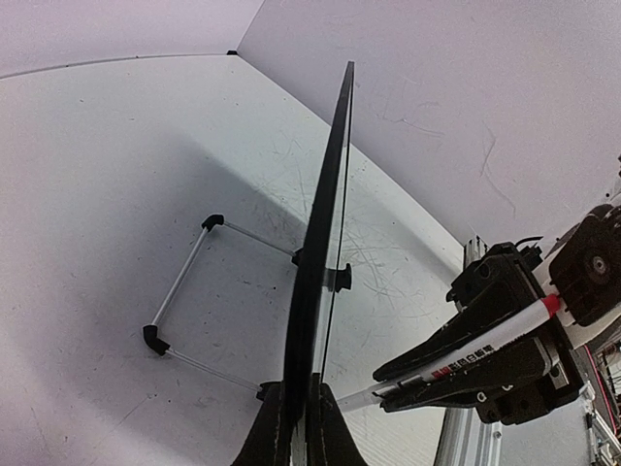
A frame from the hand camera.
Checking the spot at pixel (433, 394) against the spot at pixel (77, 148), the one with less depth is the spot at pixel (433, 394).
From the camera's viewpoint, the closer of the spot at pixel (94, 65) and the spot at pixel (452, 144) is the spot at pixel (94, 65).
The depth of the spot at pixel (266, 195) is 427 mm.
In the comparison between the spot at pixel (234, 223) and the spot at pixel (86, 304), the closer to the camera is the spot at pixel (86, 304).
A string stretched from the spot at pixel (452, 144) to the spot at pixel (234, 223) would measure 489 mm.
